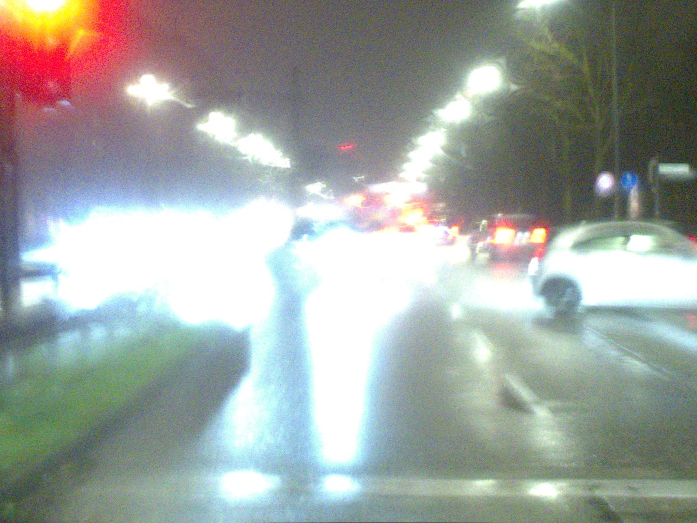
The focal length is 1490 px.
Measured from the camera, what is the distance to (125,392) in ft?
39.4

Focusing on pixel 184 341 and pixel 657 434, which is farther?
pixel 184 341

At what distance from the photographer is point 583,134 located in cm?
5591

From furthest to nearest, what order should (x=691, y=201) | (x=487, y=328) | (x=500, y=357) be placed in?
(x=691, y=201), (x=487, y=328), (x=500, y=357)

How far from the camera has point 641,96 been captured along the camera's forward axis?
5907 centimetres

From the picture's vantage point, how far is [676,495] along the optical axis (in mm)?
8585

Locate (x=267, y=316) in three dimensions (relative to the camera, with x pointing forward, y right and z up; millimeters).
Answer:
(23174, -1258, -847)

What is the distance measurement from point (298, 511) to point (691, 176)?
42.6 metres

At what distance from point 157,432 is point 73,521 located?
3303mm

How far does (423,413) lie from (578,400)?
5.71 ft

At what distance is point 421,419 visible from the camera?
11845 millimetres

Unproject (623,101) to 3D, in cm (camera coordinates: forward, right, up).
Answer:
(6019, 1111, 642)

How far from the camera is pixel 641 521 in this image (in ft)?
25.8

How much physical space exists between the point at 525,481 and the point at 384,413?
363 cm

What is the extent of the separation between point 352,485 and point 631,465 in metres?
1.93

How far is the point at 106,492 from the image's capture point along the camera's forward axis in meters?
8.60

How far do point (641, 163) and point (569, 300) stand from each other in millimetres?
32698

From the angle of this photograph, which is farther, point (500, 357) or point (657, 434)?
point (500, 357)

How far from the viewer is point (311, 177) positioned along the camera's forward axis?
4889cm

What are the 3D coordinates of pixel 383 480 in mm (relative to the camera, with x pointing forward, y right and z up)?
(9068, 213, -1318)

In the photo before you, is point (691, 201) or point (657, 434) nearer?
point (657, 434)

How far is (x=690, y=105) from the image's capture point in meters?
57.6

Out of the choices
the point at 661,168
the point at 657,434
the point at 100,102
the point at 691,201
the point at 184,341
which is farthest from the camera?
the point at 661,168
